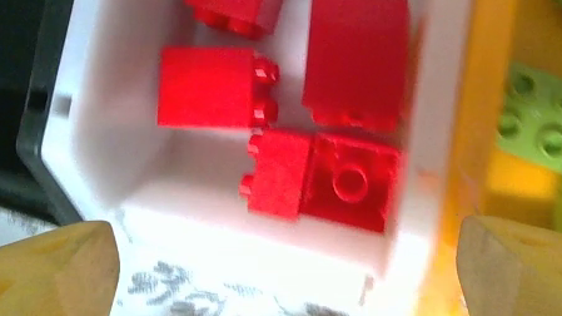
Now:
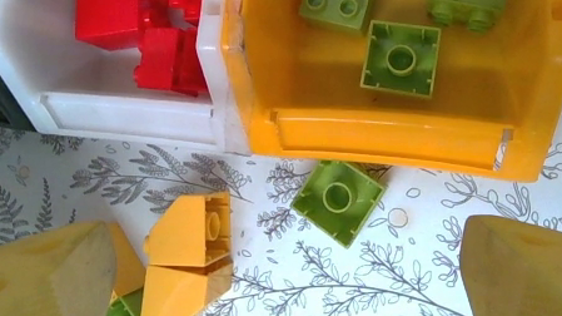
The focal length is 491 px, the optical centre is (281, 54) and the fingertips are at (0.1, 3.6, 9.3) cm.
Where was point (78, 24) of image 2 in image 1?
[162, 105]
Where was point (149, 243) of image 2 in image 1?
out of view
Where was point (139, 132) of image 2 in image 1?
[241, 259]
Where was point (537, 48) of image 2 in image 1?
out of view
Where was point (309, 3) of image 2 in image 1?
[499, 128]
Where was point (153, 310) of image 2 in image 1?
out of view
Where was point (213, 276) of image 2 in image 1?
out of view
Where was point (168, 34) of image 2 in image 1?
[295, 144]
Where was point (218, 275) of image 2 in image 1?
out of view
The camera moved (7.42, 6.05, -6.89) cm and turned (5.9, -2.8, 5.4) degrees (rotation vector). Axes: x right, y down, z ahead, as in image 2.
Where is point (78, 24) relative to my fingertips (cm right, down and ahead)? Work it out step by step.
In image 1: (162, 105)
Lens distortion: small
With the camera's turn undone = (162, 105) rotated by (-5.9, 2.8, -5.4) degrees = (193, 166)
Shift in y = 166 - 24 = 142 px
Pixels from centre = 166 - 54 = 112 px
Depth = (focal length × move down - pixels from centre × move ahead) / shift = (491 × 6.05 - 112 × (-6.89)) / 142 = (2970.55 - (-771.68)) / 142 = 3742.23 / 142 = 26.4 cm
Right of the camera = (x - centre x) × depth / focal length = (78 - 281) × 26.4 / 491 = -10.9 cm
Down from the camera = (y - centre y) × depth / focal length = (24 - 54) × 26.4 / 491 = -1.6 cm
From the fingertips = (right, down, depth) - fingertips = (-10.9, -1.6, 26.4) - (0.1, 3.6, 9.3) = (-11.0, -5.2, 17.1) cm
Would the fingertips close on that exact spot? no
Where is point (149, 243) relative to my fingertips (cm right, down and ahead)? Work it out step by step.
In image 1: out of view, so can't triangulate
Depth ≈ 22.9 cm
Right of the camera = (x - centre x) × depth / focal length = (149 - 281) × 22.9 / 491 = -6.2 cm
Down from the camera = (y - centre y) × depth / focal length = (243 - 54) × 22.9 / 491 = 8.8 cm
From the fingertips = (right, down, depth) - fingertips = (-6.2, 8.8, 22.9) - (0.1, 3.6, 9.3) = (-6.3, 5.2, 13.6) cm
Would the fingertips close on that exact spot? no
